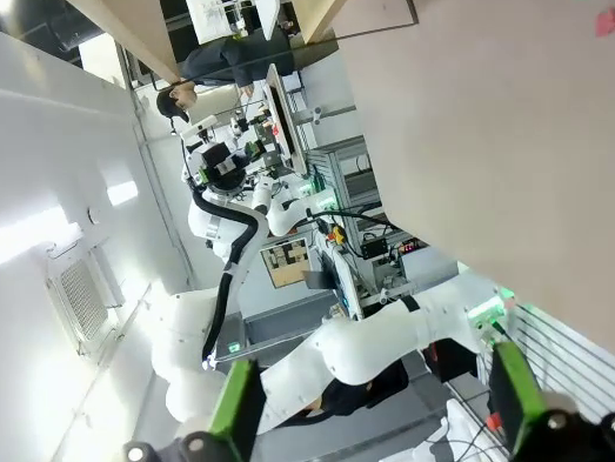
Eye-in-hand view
Range to the spot at pixel 60,203? Answer in a sentence.
Answer: I'd say 2.73 m.
distance from camera to the spot at pixel 372,229? Tell me briefly.
Answer: Looks like 2.48 m.
depth from camera for the spot at pixel 497,377
Tell me briefly.
Answer: Maybe 0.12 m.
dist the spot at pixel 295,151 to the spot at pixel 60,203? Tell me briefly.
Answer: 1.84 m
From the camera, how far is the spot at pixel 295,151? Tell me briefly.
Answer: Close to 2.18 m.
closer one? the spot at pixel 341,212 / the spot at pixel 153,275
Answer in a sentence.
Answer: The spot at pixel 341,212 is nearer.
What's the distance to the spot at pixel 77,374 from the camera position? Answer in a sentence.
Answer: I'd say 2.27 m.
